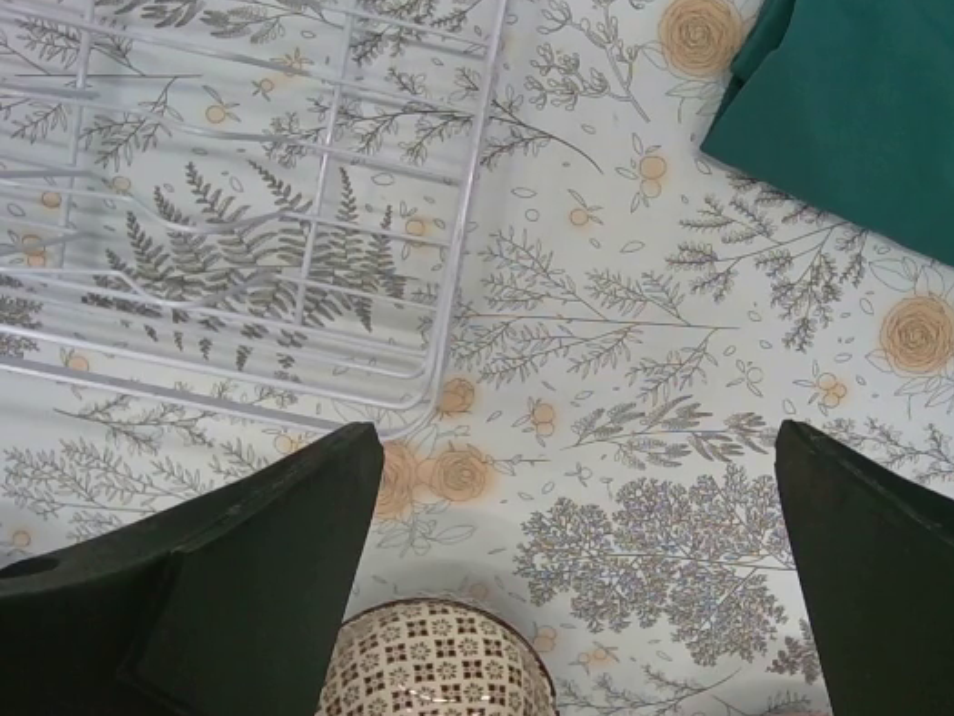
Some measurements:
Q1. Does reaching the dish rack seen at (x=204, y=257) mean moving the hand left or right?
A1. Left.

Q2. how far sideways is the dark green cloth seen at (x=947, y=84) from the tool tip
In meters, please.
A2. 0.156 meters to the right.

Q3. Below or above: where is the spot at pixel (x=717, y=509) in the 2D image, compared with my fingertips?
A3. Below.

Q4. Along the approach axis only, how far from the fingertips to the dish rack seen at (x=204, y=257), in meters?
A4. About 0.169 meters.

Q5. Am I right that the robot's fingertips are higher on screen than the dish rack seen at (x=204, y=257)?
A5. No.

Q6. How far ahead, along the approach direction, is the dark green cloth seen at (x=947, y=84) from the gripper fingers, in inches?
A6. About 7.8 inches.

